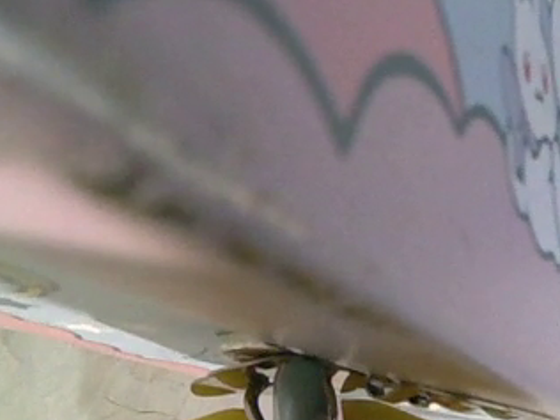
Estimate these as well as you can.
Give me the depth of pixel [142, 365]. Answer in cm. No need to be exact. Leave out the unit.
18
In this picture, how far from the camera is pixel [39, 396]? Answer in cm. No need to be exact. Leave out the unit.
15
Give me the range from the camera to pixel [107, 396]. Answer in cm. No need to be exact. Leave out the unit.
17
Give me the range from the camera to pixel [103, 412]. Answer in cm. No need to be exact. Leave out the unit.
17
